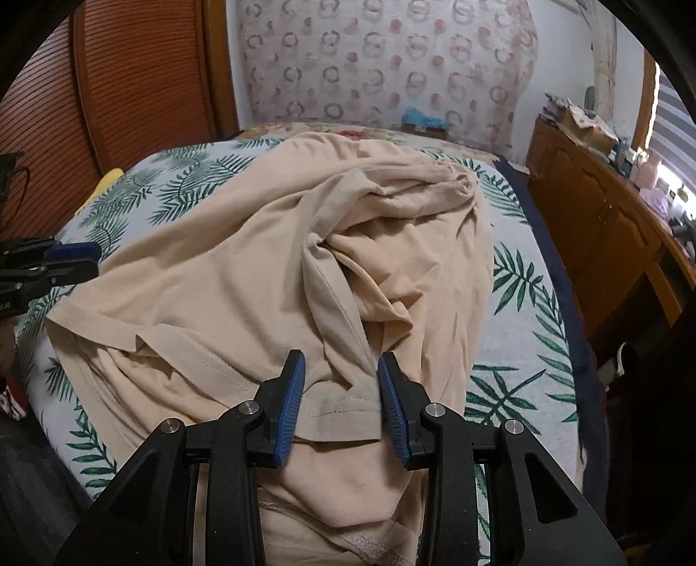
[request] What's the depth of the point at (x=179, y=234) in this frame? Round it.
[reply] Approximately 16 cm.
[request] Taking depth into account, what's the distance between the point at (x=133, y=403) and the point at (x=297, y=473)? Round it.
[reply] Looks like 9 cm.
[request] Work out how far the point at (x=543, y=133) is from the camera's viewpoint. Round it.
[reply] 123 cm or so.
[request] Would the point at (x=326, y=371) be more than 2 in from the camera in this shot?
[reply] yes
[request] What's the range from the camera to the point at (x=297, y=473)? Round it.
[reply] I'd estimate 8 cm.
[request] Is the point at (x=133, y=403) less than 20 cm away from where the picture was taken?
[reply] yes
